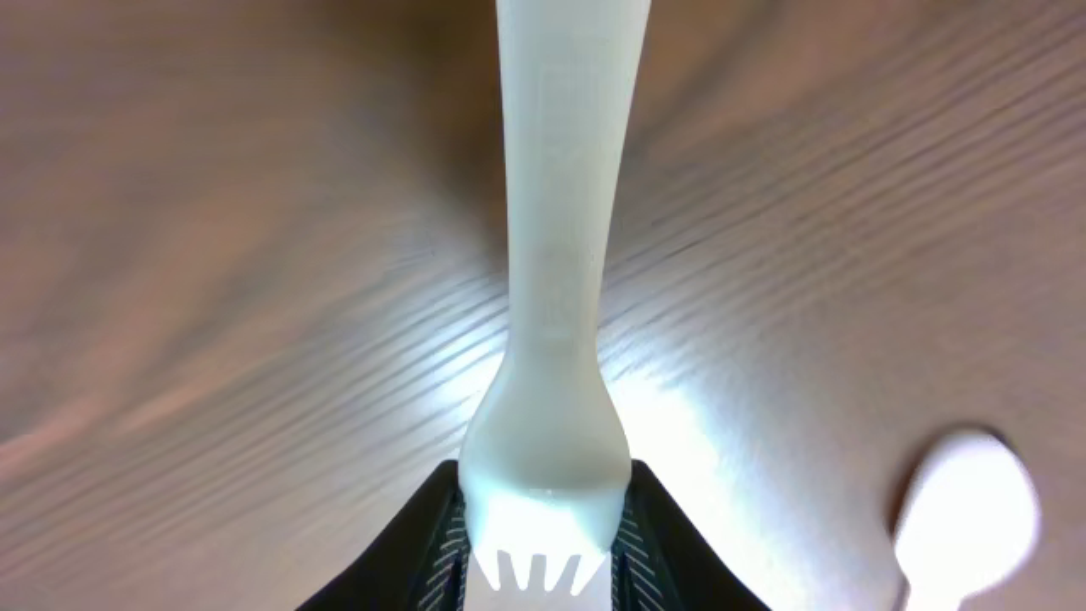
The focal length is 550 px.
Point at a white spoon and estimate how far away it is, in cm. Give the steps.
Location: (971, 510)
Edges: (898, 520), (1039, 520)
Apparent span = 1039 - 898 = 141 px
Actual span ≈ 4.0 cm
Depth = focal length × actual span / apparent span = 550 × 4.0 / 141 = 15.6 cm
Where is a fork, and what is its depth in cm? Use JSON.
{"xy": [545, 452], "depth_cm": 8.5}
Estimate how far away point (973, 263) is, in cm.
11.8
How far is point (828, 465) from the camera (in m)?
0.144
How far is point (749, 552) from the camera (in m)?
0.159
